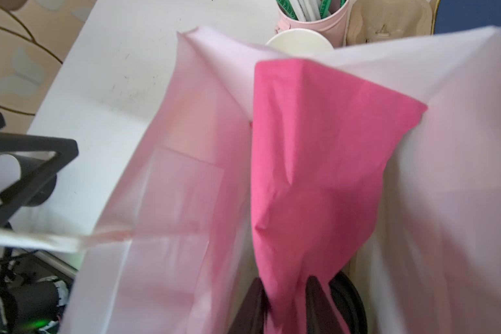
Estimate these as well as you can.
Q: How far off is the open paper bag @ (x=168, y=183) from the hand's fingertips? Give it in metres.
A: 0.068 metres, roughly.
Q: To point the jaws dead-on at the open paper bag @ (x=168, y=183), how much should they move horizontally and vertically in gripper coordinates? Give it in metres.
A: Move 0.053 metres left and 0.037 metres up.
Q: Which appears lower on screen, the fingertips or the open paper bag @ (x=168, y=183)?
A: In the picture, the fingertips appear lower than the open paper bag @ (x=168, y=183).
